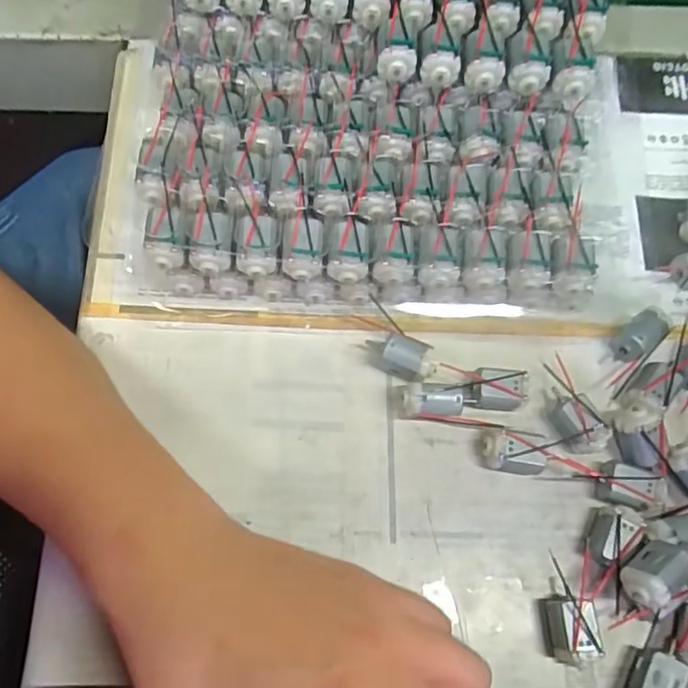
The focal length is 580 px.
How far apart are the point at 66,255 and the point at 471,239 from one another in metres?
0.30

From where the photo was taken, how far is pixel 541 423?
29.9 centimetres

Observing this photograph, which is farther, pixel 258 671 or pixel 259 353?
pixel 259 353

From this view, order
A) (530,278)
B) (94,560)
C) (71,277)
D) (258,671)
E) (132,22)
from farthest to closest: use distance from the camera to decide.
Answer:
(71,277) > (132,22) > (530,278) > (94,560) > (258,671)

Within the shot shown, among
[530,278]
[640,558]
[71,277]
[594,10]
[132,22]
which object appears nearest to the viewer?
[640,558]

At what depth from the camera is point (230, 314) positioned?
0.30 metres

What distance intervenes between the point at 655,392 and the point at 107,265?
11.15 inches

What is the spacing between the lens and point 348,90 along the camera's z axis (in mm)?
311

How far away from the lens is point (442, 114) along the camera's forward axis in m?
0.31

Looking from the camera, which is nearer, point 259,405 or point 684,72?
point 259,405

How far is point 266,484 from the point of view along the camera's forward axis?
0.873 ft

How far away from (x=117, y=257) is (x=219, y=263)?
0.224 feet

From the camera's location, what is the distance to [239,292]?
295 millimetres

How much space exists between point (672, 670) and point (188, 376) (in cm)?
25.1

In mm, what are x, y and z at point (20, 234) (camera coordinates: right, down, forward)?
(-247, -83, 429)

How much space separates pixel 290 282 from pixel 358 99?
0.338 feet

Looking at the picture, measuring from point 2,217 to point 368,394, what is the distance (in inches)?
13.39

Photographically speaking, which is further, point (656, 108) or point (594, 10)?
point (656, 108)

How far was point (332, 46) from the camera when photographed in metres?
0.32

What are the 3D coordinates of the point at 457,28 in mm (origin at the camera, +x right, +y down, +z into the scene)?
(57, -161, 320)

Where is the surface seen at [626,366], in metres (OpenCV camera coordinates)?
(0.143, 0.013, 0.307)

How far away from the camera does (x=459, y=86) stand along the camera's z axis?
12.30 inches

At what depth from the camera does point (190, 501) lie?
8.22 inches
